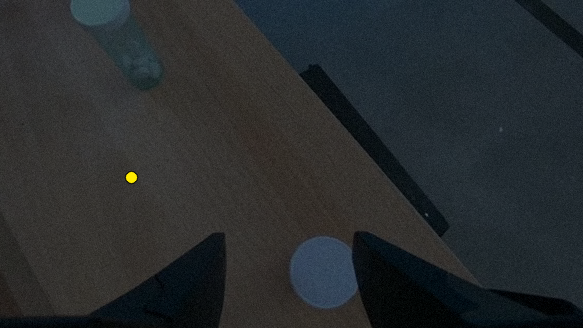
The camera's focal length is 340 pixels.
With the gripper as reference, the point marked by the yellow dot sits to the left.
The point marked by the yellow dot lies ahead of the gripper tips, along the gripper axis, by ten centimetres.
